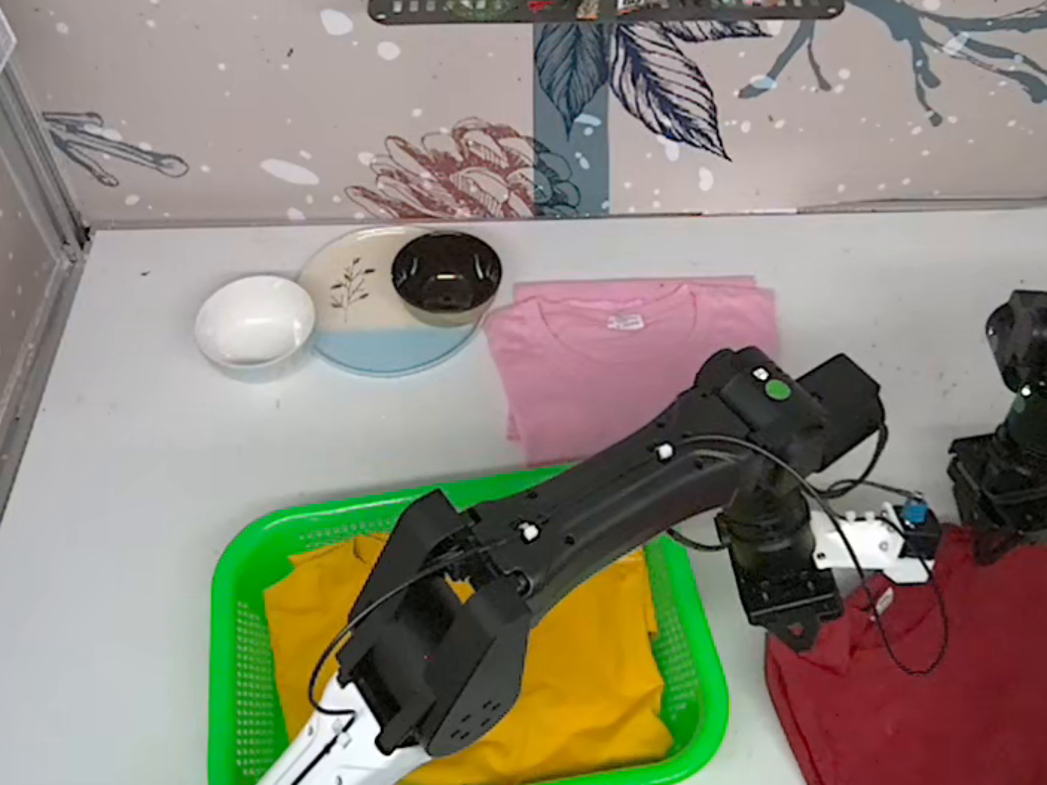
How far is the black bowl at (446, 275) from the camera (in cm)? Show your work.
Physical size ≈ 11.8 cm
Endpoints: (388, 275), (504, 275)
Size in the image = 504 − 388 = 116 px
Focal length ≈ 1080 px
Distance = focal length × physical size ÷ size in the image = 1080 × 11.8 ÷ 116 = 109.9 cm
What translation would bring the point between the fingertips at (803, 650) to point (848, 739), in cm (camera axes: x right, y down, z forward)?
3.7, 7.3, 1.0
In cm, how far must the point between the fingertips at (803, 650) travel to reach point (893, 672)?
11.7
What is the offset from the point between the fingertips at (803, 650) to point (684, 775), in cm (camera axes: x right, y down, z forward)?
-10.2, 6.3, -7.6
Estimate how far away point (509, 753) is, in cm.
83.1
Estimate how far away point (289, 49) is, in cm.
112.2
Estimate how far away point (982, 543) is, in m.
0.900
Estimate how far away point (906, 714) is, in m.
0.865
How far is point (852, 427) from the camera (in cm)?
74.5
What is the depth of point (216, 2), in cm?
107.8
